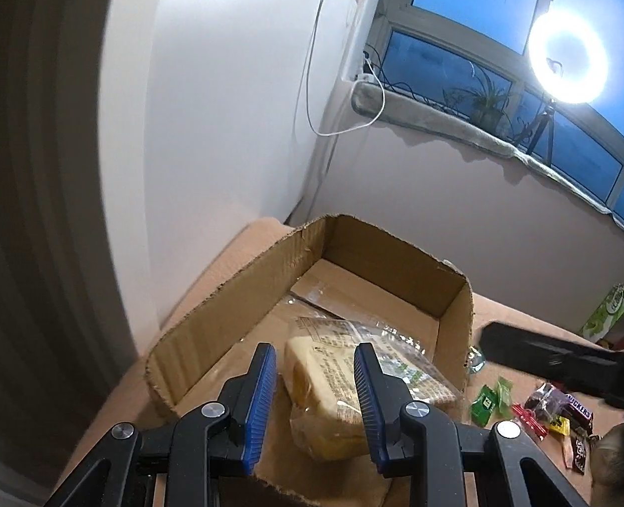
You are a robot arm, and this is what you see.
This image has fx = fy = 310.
the spot at pixel 253,152 depth:
343 mm
the spot at pixel 290,271 z-depth:
287 mm
the spot at pixel 464,278 depth estimate:
287 mm
the spot at pixel 98,136 z-depth:
108 mm
range the spot at pixel 403,400 to the spot at pixel 496,369:
273 mm
distance camera to the spot at pixel 496,369:
274 mm
the spot at pixel 403,400 distance to camera:
80 mm
